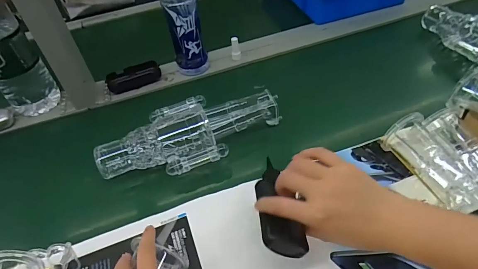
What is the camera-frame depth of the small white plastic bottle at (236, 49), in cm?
72.2
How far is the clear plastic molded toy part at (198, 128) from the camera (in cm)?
53.7
